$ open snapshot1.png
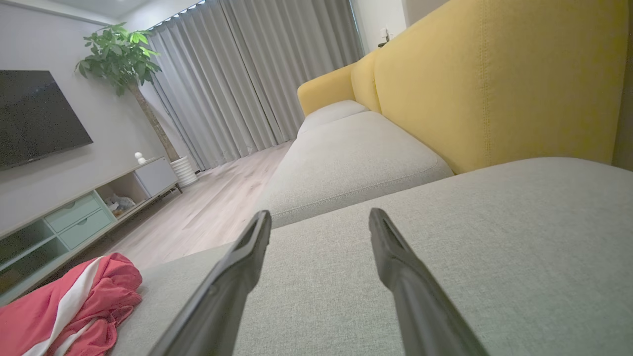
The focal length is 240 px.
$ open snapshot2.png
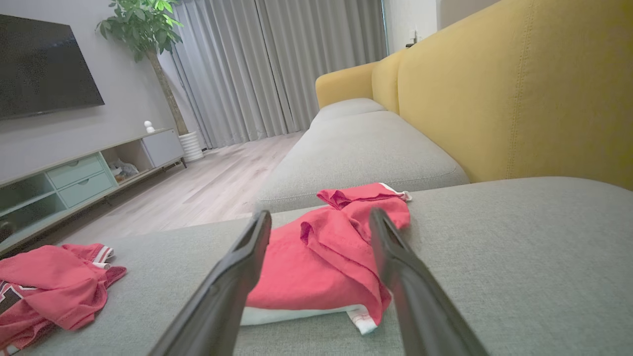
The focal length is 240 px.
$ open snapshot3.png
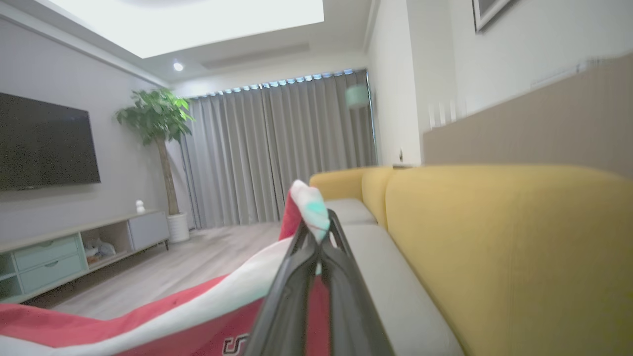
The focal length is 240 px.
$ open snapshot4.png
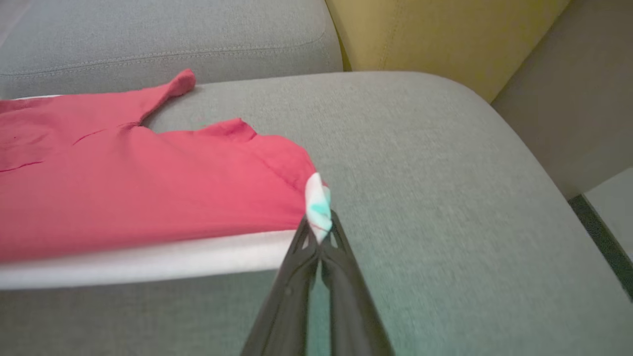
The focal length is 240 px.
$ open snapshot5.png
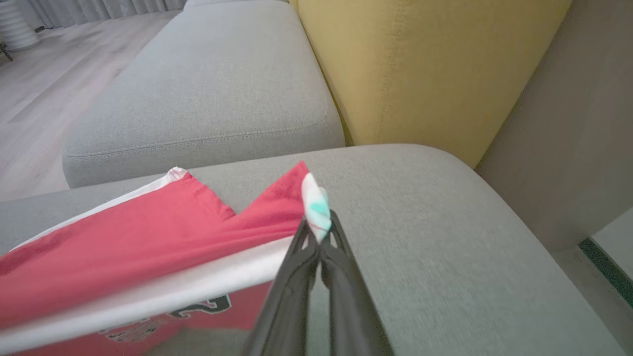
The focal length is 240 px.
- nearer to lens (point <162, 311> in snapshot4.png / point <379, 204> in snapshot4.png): point <162, 311> in snapshot4.png
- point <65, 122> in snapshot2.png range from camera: 1.950 metres
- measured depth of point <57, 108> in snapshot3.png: 1.937 metres
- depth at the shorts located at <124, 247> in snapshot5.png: 0.223 metres
